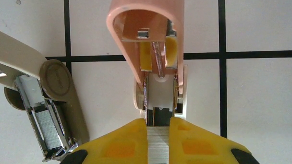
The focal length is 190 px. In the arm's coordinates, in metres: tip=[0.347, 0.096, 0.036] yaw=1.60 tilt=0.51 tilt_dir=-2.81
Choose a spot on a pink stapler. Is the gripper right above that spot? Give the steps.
Pink stapler: pixel (146, 15)
Going straight down, the gripper lands at: (159, 126)
Error right in the image ≈ 0.003 m
Error up in the image ≈ 0.048 m
Image right, in the arm's axes = (cos(yaw), sin(yaw)) = (cos(1.60), sin(1.60)) = (-0.029, 1.000)
Image up, in the arm's axes = (-sin(yaw), cos(yaw)) = (-1.000, -0.029)
Move = error right × image right + error up × image up = 0.003 × (-0.029, 1.000) + 0.048 × (-1.000, -0.029) = (-0.048, 0.002) m
Target = tip + move = (0.347, 0.096) + (-0.048, 0.002) = (0.299, 0.098) m
Distance to move = √((-0.048)² + 0.002²) = 0.048 m
Lined up (within 0.02 m)? 0.048 ≥ 0.02, so no
